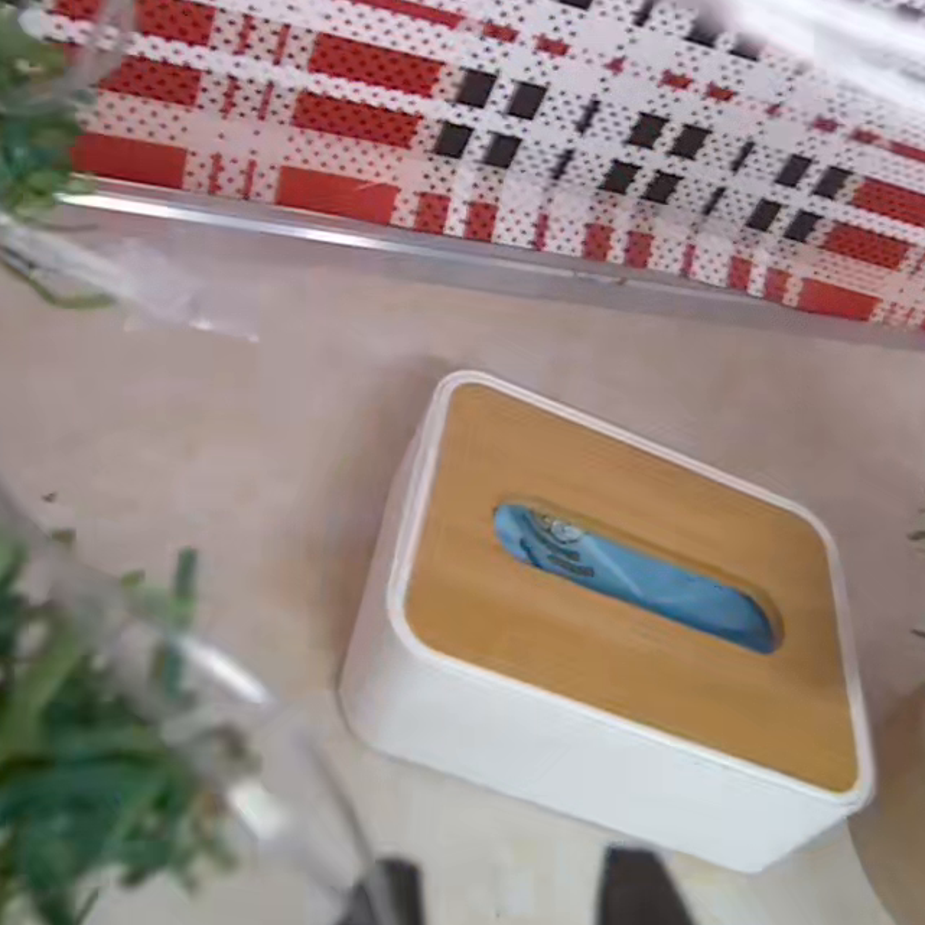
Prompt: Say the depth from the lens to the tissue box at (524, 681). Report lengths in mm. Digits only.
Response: 305

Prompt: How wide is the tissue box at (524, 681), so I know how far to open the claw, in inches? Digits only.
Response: 7.3

